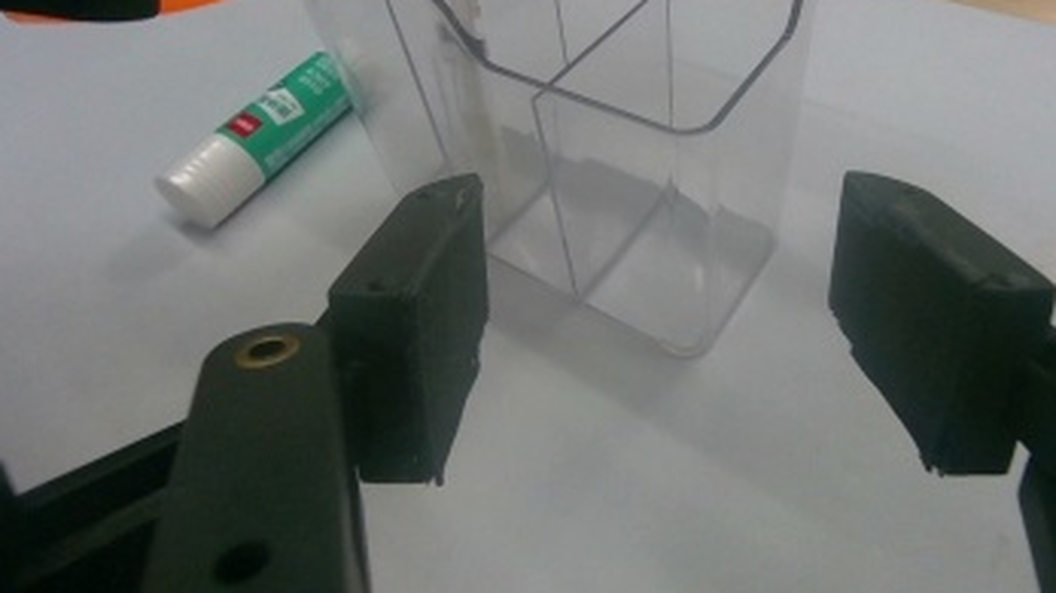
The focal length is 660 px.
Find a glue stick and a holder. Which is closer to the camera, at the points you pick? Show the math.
Glue stick: at (257, 138), depth ~ 24.8 cm
Holder: at (640, 214), depth ~ 15.6 cm
Compare the depths: 15.6 < 24.8
Answer: holder
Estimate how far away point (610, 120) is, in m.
0.137
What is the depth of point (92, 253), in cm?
24.3
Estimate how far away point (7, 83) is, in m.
0.326
